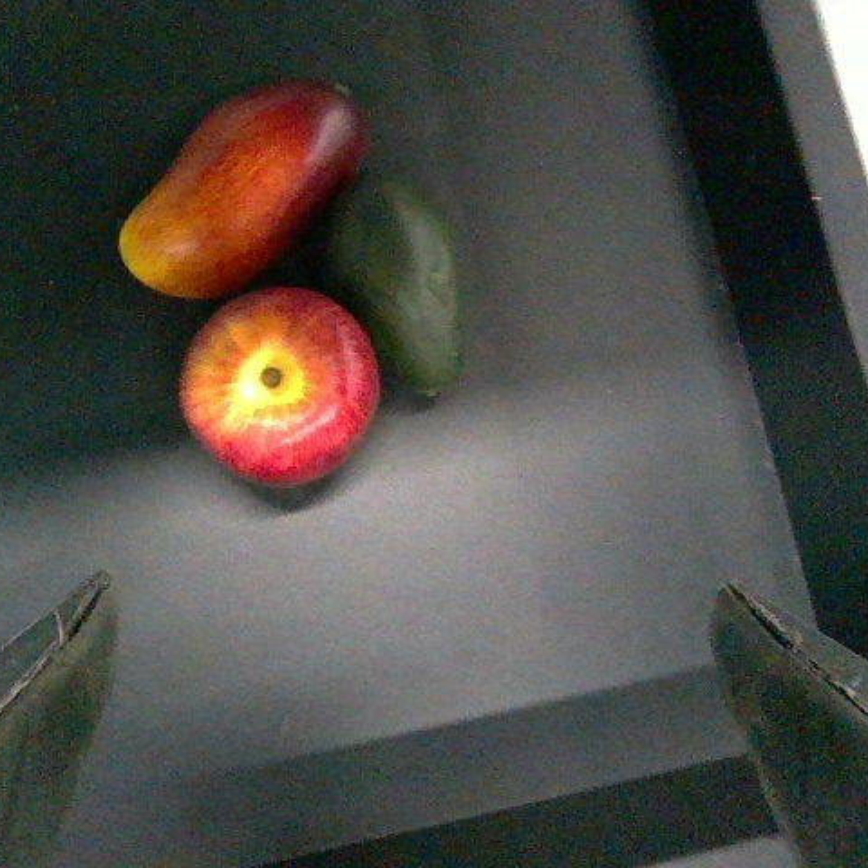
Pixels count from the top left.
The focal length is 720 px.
**To drop the orange-red mango-like fruit at (x=243, y=187) out of the shot soonest, which way should the camera pan, left or right?
[A] left
[B] right**
[B]

**If this photo were flipped left to right, would the dark green fruit at (x=395, y=279) appear to the left or right of the orange-red mango-like fruit at (x=243, y=187)?
[A] left
[B] right**
[A]

**Working up from the photo's lower edge, would the apple be met sooner than the orange-red mango-like fruit at (x=243, y=187)?
[A] yes
[B] no**
[A]

**Would turning the camera left swing it away from or toward the apple?
[A] toward
[B] away from**
[A]

**Suppose the image is a map with north at the top. Is the orange-red mango-like fruit at (x=243, y=187) north of the apple?
[A] no
[B] yes**
[B]

